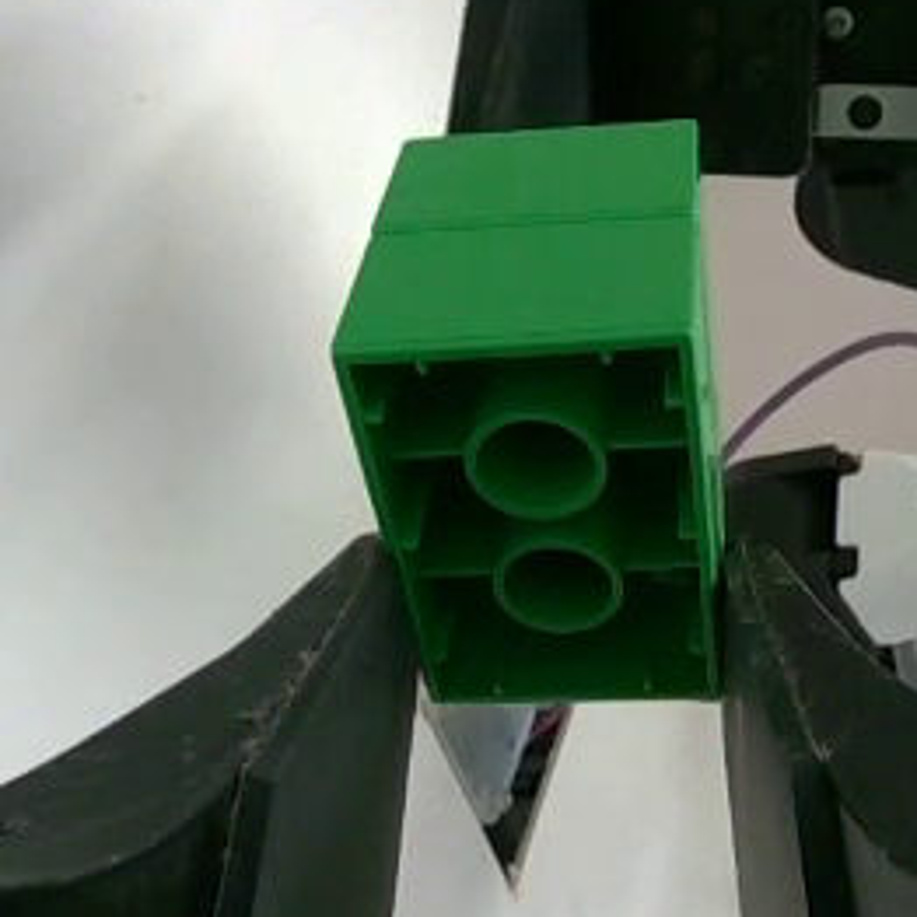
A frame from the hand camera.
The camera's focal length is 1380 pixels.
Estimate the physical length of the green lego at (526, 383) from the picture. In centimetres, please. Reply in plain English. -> The physical length of the green lego at (526, 383) comes to roughly 5.9 centimetres.
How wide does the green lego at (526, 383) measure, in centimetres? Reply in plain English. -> The real-world width of the green lego at (526, 383) is close to 3.2 centimetres.
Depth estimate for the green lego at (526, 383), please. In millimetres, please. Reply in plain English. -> Measured from the camera, the green lego at (526, 383) is 126 millimetres away.
